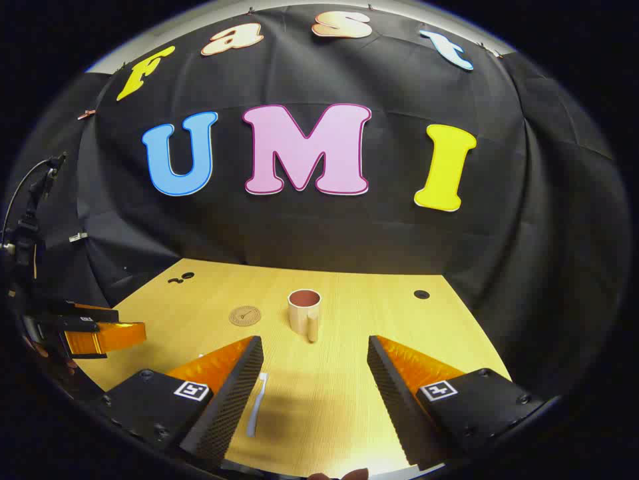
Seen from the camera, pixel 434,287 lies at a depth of 63 centimetres.
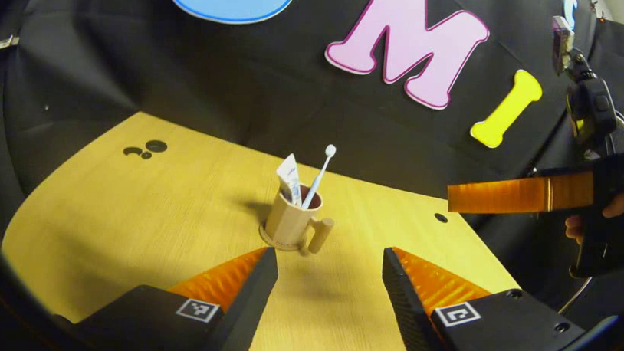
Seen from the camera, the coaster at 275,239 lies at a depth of 41 centimetres.
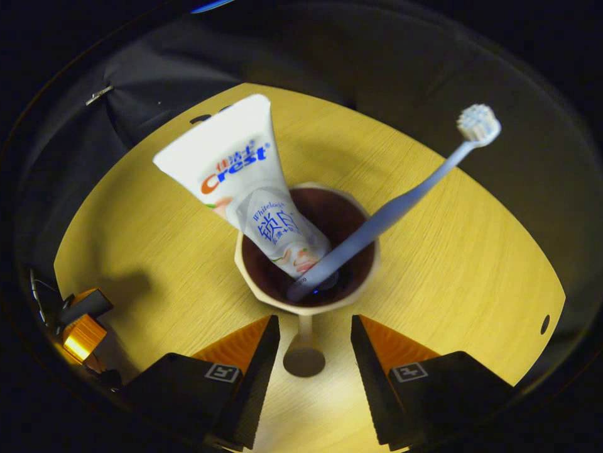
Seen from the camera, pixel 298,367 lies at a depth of 9 centimetres.
